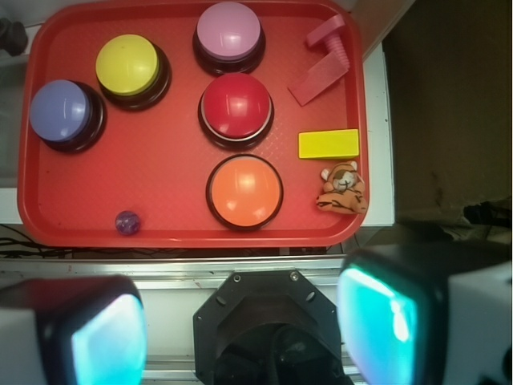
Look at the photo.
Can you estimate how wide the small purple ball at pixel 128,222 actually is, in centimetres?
2.6 cm
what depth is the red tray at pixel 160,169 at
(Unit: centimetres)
30.4 cm
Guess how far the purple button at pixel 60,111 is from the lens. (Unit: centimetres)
27.4 cm
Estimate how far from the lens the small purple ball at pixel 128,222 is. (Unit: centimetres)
28.1 cm
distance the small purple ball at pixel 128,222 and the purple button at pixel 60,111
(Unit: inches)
5.6 in
